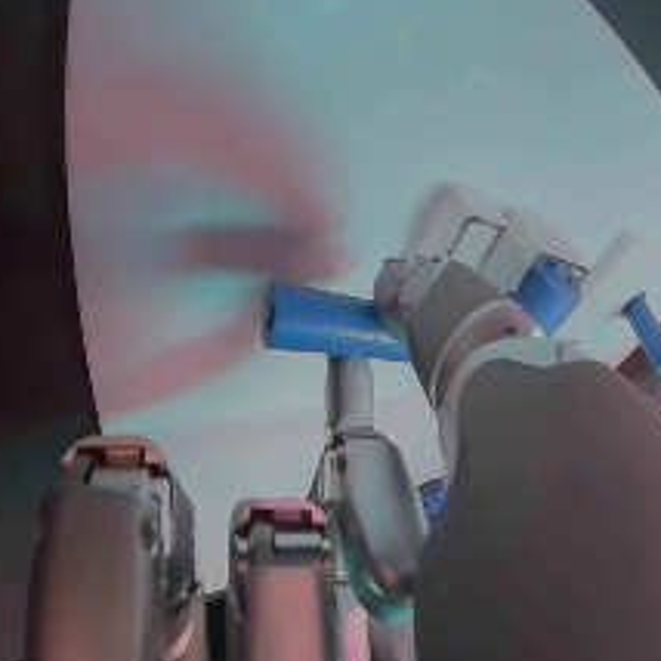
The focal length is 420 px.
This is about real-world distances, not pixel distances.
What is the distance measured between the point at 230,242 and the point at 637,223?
0.188 metres

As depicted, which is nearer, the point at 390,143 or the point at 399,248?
the point at 390,143

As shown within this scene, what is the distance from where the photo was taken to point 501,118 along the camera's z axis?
120 millimetres

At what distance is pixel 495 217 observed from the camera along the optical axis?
13.4 cm

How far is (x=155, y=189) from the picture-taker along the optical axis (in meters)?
0.105

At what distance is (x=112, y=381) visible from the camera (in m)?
0.139

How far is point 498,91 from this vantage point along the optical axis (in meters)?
0.113

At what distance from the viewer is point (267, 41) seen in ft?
0.298

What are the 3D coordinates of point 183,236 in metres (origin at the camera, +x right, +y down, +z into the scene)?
(-0.041, -0.022, 0.117)

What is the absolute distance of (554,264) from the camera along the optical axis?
14.4 cm

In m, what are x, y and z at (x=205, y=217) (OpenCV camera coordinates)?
(-0.035, -0.025, 0.115)

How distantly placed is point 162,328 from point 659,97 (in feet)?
0.626

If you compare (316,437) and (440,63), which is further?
(316,437)

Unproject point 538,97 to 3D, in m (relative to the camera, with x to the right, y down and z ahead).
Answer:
(0.061, -0.063, 0.117)

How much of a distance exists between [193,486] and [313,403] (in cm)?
7.3

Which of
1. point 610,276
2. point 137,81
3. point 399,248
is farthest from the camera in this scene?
point 610,276

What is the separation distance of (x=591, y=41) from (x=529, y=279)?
0.071 meters

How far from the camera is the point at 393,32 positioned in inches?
3.79

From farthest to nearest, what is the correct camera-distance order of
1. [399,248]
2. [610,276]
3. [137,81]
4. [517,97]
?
[610,276] > [399,248] > [517,97] > [137,81]

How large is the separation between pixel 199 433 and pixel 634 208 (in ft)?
0.712

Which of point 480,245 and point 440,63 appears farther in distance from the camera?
point 480,245

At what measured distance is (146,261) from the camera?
0.383 feet
